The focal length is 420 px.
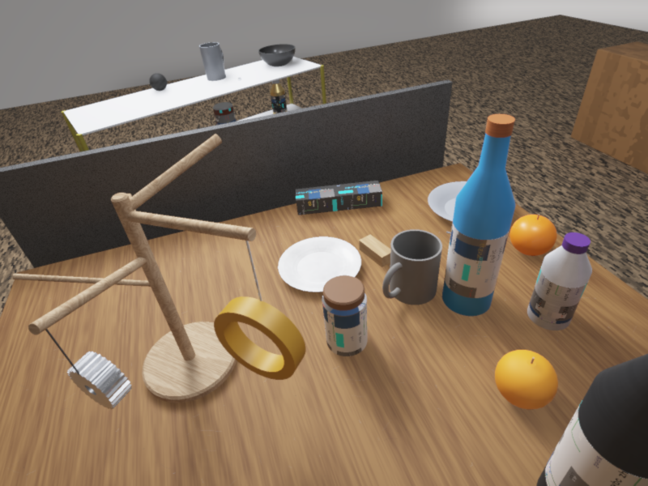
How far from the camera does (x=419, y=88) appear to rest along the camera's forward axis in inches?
38.40

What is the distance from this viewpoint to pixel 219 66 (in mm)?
1459

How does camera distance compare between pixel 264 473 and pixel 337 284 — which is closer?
pixel 264 473

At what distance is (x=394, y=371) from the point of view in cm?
57.8

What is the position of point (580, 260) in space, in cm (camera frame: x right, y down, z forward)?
(33.6, 2.3, 54.5)

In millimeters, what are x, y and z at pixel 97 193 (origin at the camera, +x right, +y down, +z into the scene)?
(-472, -104, 867)

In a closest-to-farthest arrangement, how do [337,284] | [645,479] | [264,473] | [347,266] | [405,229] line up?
[645,479] → [264,473] → [337,284] → [347,266] → [405,229]

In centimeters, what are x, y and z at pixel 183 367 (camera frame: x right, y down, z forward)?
(-20.0, 17.7, 59.3)

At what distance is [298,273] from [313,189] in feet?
0.777

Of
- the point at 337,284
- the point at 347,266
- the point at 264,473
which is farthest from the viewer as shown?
the point at 347,266

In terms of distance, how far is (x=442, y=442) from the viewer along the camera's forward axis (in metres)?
0.497

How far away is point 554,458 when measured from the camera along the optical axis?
403mm

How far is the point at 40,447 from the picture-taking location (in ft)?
1.735

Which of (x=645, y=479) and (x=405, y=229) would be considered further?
(x=405, y=229)

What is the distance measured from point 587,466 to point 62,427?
60.3cm

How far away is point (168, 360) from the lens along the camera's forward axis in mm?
605

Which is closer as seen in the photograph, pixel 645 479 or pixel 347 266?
pixel 645 479

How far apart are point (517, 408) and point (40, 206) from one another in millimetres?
923

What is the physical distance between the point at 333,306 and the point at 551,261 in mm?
305

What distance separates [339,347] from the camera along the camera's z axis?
23.11 inches

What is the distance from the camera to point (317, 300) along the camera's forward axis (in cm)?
69.7

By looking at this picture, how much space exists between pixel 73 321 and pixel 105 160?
32.7cm

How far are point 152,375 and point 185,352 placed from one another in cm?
5.4
